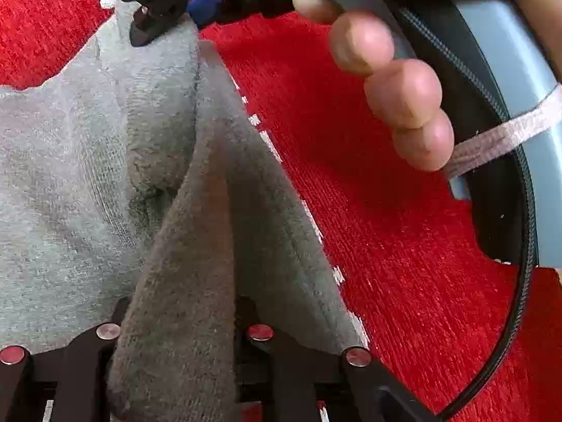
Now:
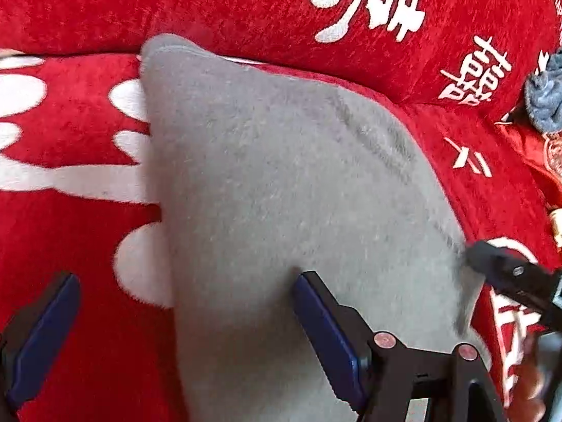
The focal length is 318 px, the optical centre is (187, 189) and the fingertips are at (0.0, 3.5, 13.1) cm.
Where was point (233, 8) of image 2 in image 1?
[19, 50]
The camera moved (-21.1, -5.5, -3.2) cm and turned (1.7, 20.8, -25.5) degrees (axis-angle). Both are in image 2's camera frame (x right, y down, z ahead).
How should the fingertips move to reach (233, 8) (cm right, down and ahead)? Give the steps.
Same point in image 1: (19, 50)
Lens distortion: too large to triangulate
Estimated depth: about 23.3 cm
Right of the camera: about 3.9 cm
Down from the camera: about -15.1 cm
From the fingertips = (right, down, depth) - fingertips = (3.9, -15.1, 23.3) - (0.0, 3.5, 13.1) = (3.9, -18.6, 10.2) cm
Between the fingers? no
